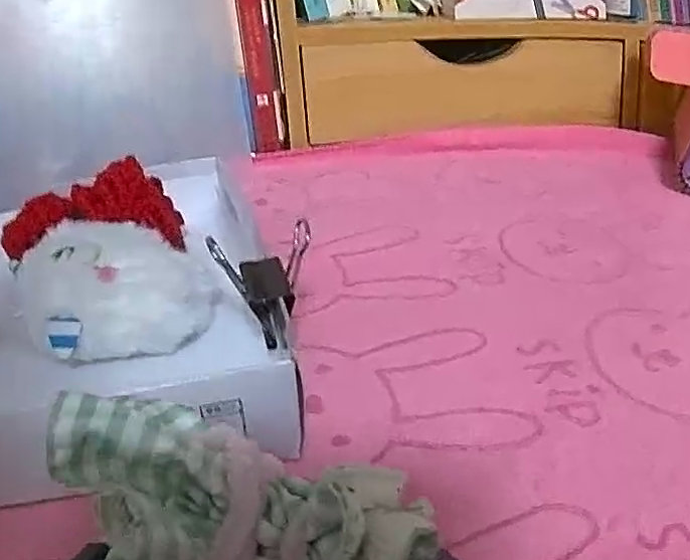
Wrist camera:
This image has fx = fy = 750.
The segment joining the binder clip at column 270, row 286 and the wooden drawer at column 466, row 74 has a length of 30.2 cm.
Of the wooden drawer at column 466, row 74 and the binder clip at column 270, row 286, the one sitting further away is the wooden drawer.
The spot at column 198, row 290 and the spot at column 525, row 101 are 31.9 cm apart.
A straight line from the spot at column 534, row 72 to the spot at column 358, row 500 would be 44.1 cm long.
